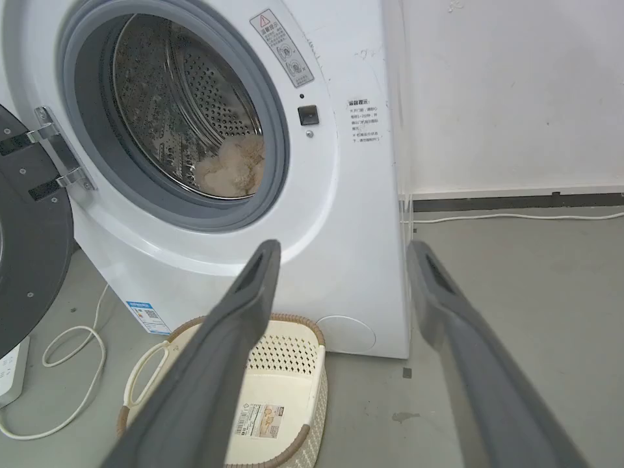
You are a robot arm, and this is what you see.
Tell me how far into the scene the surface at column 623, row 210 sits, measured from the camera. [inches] 30.3in.
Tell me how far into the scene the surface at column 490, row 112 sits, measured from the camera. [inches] 30.0in.
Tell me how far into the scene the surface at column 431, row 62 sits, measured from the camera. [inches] 28.9in.
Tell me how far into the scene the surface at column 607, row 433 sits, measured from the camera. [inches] 17.0in.
